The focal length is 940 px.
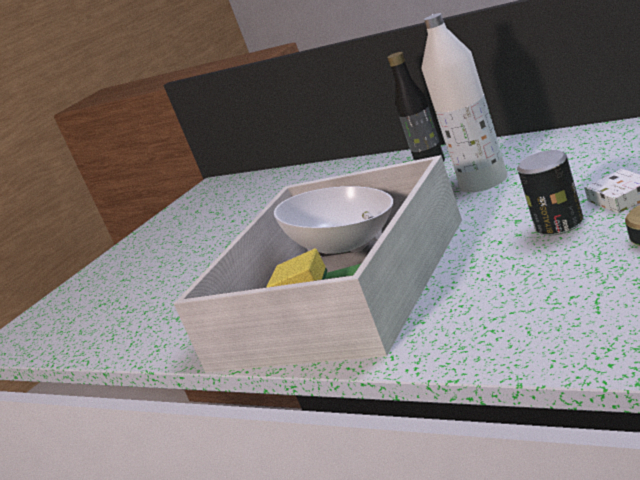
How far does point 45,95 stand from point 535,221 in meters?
3.025

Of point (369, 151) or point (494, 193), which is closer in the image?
point (494, 193)

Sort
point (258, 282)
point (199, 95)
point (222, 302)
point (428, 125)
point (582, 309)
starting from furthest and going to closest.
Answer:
point (199, 95) → point (428, 125) → point (258, 282) → point (222, 302) → point (582, 309)

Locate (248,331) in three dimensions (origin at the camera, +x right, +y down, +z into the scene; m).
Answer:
(-0.101, 0.129, 1.328)

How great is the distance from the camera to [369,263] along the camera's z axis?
1248 millimetres

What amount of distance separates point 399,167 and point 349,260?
0.578 ft

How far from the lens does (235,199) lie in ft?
6.994

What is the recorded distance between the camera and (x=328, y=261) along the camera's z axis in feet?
5.280

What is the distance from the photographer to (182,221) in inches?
83.54

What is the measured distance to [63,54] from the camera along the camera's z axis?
4055 millimetres

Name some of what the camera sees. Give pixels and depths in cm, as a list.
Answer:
- can (550,192): 137.1 cm

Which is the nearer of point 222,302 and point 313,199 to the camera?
point 222,302

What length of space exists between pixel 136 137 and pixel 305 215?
133.0cm

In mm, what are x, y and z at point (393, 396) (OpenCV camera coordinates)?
(94, 200, 1203)

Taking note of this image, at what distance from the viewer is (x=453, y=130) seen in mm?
1627

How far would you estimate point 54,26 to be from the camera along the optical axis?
4024mm

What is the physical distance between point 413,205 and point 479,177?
29.0 centimetres

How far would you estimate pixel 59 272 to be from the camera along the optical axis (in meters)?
4.015
